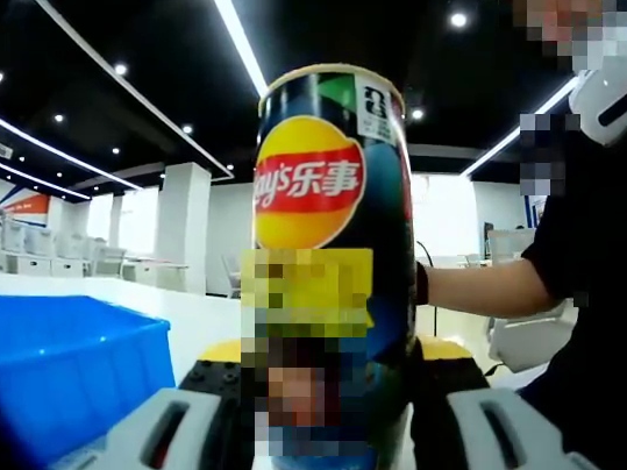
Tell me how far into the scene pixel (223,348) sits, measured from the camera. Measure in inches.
3.8
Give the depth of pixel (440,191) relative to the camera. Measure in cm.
451.1
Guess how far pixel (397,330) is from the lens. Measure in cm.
7.0
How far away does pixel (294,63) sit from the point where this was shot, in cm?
220.2
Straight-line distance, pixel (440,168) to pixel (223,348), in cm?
522.5
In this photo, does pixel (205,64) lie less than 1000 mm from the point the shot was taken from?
No
